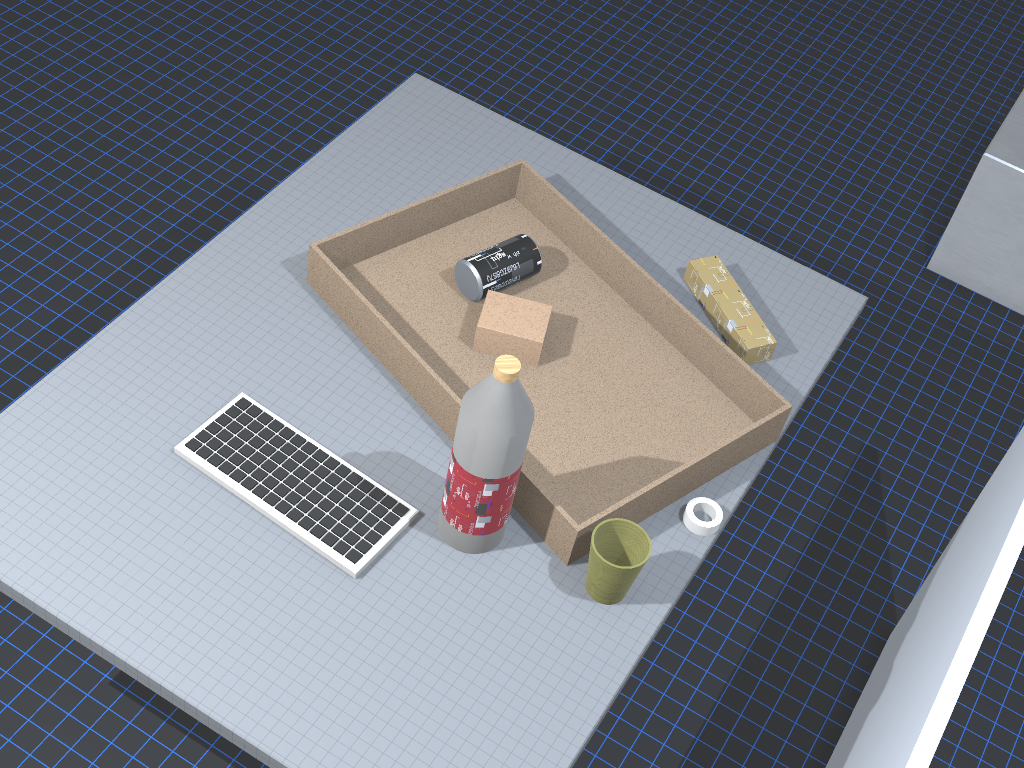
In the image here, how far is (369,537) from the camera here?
6.023 feet

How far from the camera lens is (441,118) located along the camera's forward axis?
2.454m

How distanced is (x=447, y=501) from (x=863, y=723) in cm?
85.6

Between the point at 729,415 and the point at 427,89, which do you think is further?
the point at 427,89

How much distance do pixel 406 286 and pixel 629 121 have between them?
171.9cm

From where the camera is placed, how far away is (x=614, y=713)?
8.440 ft

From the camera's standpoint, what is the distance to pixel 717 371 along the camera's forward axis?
2.113 meters

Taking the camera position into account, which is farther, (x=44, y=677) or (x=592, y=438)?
(x=44, y=677)

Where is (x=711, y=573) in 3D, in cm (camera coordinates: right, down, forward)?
(38.4, 36.5, 281.2)

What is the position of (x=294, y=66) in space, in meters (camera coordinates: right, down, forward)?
(-0.547, -0.799, 3.674)

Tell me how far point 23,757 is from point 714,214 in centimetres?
201.8

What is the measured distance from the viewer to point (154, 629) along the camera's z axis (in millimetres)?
1720

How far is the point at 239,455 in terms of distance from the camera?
1890mm

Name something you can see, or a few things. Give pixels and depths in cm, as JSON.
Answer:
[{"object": "bottle", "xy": [486, 460], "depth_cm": 172.6}]

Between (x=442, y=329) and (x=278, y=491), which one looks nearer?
(x=278, y=491)

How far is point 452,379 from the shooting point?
2.057 m

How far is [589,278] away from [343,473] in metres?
0.557

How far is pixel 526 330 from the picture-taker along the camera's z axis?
207.3cm
